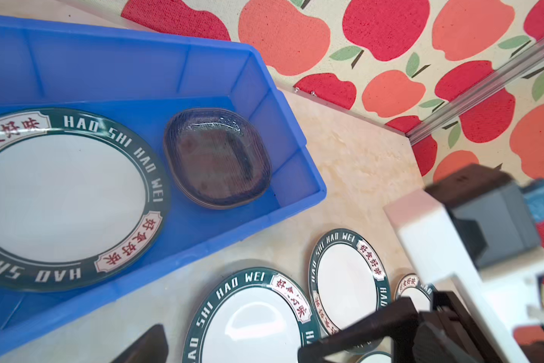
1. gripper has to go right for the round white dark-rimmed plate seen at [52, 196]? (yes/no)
No.
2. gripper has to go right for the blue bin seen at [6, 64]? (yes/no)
No.
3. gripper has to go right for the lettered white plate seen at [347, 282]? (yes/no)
Yes.
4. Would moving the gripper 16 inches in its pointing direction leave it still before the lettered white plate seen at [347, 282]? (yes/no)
No.
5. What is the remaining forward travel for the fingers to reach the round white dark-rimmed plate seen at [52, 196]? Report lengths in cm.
For the fingertips to be even with the round white dark-rimmed plate seen at [52, 196], the arm must advance 16.7 centimetres.
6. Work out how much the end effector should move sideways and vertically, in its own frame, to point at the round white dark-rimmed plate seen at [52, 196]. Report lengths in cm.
In the gripper's frame, pointing the fingers straight at the round white dark-rimmed plate seen at [52, 196] calls for a shift of 23.7 centimetres left and 3.3 centimetres down.
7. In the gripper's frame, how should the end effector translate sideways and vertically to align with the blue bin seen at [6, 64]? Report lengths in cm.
To center the blue bin seen at [6, 64] on the tool axis, the gripper moves 26.2 centimetres left and 7.8 centimetres up.
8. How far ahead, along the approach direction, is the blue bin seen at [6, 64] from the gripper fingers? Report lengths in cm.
Only counting the approach direction, the blue bin seen at [6, 64] is forward of the fingertip plane by 20.2 centimetres.
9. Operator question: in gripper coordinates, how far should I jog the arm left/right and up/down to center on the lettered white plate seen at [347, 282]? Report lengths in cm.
To center the lettered white plate seen at [347, 282] on the tool axis, the gripper moves 9.7 centimetres right and 23.8 centimetres down.
